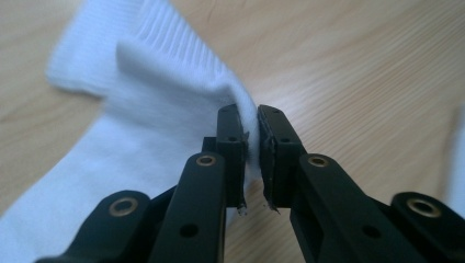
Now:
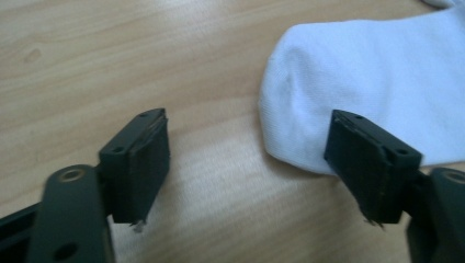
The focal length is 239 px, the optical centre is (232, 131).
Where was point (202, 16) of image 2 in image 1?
out of view
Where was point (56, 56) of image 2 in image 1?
out of view
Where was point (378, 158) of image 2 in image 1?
on the gripper
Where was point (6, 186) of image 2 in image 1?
out of view
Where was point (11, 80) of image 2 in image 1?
out of view
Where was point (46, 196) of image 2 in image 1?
on the gripper
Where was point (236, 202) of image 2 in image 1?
out of view
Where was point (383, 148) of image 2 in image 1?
on the gripper
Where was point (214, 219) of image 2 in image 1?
out of view
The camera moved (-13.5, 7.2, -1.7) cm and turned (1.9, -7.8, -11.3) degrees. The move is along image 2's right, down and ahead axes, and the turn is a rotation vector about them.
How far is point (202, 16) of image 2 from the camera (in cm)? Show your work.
Same point in image 1: out of view, so can't triangulate
Depth by eye ~ 13.7 cm
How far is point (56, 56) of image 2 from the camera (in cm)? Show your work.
Same point in image 1: out of view, so can't triangulate
Depth by eye ~ 12.3 cm
